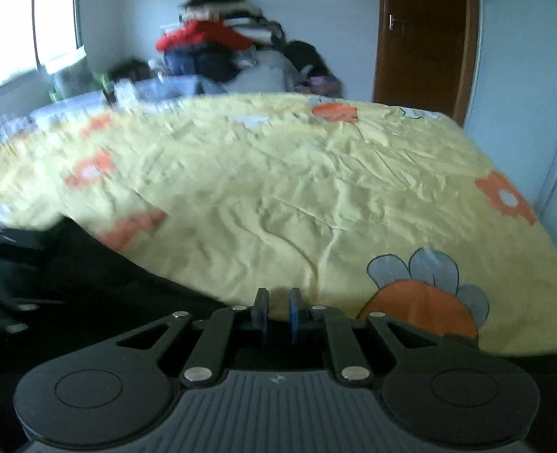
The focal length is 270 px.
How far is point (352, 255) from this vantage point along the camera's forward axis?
7.35 inches

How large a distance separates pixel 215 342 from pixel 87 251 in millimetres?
194

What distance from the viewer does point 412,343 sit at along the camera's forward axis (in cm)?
7.0

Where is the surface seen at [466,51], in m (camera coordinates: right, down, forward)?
(0.874, -0.825, 0.819)

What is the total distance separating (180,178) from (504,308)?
1.089 feet

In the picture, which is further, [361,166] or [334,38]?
[334,38]

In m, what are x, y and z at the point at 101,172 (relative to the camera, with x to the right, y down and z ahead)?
(-0.252, -0.079, 0.319)

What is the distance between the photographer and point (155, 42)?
202.3 centimetres

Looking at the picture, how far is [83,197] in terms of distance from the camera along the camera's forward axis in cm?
27.3

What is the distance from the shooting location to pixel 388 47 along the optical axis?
1.680 metres

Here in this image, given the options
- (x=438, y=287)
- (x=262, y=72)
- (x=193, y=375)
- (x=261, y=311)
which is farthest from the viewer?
(x=262, y=72)

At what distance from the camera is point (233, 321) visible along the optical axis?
3.32 inches

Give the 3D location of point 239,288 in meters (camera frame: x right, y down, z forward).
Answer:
(-0.025, 0.040, 0.170)

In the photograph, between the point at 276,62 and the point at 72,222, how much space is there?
1.835m

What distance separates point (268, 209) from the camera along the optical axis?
0.764 feet

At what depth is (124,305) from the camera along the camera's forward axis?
0.460ft

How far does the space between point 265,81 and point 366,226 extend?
1.694m

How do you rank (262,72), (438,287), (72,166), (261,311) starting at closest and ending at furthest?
1. (261,311)
2. (438,287)
3. (72,166)
4. (262,72)

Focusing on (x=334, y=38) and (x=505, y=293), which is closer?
(x=505, y=293)

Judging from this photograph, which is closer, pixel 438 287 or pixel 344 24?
pixel 438 287

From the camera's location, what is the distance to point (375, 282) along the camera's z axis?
167 mm

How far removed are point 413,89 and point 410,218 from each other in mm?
2216

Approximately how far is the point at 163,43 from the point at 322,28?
1.249 metres
